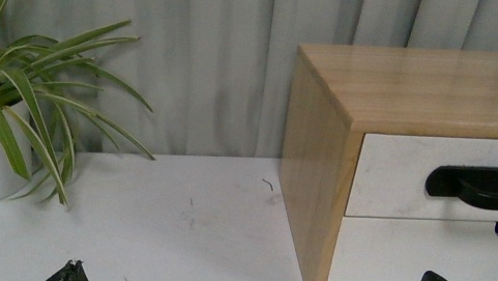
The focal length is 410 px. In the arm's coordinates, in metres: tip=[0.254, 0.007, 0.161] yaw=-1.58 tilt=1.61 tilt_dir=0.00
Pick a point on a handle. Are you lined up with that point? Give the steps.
Handle: pixel (494, 189)
Spot straight below the gripper: below the image
Offset right in the image ≈ 0.224 m
Offset up in the image ≈ 0.208 m
Image right, in the arm's axes = (cos(yaw), sin(yaw)) = (cos(-1.58), sin(-1.58)) = (-0.009, -1.000)
Image up, in the arm's axes = (-sin(yaw), cos(yaw)) = (1.000, -0.009)
Move = offset right × image right + offset up × image up = 0.224 × (-0.009, -1.000) + 0.208 × (1.000, -0.009) = (0.206, -0.226) m
New position = tip + move = (0.254, 0.007) + (0.206, -0.226) = (0.460, -0.219) m
Distance to move = √(0.206² + (-0.226)²) = 0.306 m
Lined up (within 0.02 m)? 0.306 ≥ 0.02, so no
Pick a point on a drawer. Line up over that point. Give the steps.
Drawer: pixel (396, 164)
Spot straight below the gripper: below the image
Offset right in the image ≈ 0.148 m
Offset up in the image ≈ 0.224 m
Image right, in the arm's axes = (cos(yaw), sin(yaw)) = (cos(-1.58), sin(-1.58)) = (-0.009, -1.000)
Image up, in the arm's axes = (-sin(yaw), cos(yaw)) = (1.000, -0.009)
Move = offset right × image right + offset up × image up = 0.148 × (-0.009, -1.000) + 0.224 × (1.000, -0.009) = (0.223, -0.150) m
New position = tip + move = (0.254, 0.007) + (0.223, -0.150) = (0.477, -0.143) m
Distance to move = √(0.223² + (-0.150)²) = 0.269 m
Lined up before moving (within 0.02 m)? 0.269 ≥ 0.02, so no
